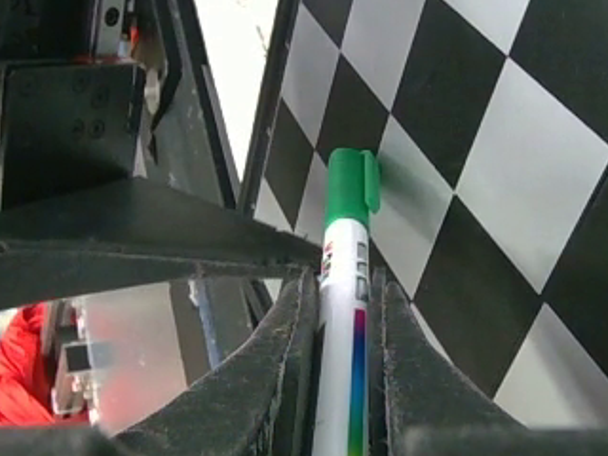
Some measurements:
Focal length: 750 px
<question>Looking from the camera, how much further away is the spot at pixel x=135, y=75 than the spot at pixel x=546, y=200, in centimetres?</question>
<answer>approximately 9.1 centimeters</answer>
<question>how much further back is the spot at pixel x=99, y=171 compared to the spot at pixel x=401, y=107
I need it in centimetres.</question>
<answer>approximately 4.4 centimeters</answer>
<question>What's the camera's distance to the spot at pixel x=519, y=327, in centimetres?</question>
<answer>approximately 15.5 centimeters</answer>
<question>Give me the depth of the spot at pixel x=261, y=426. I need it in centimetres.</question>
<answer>approximately 8.2 centimeters</answer>
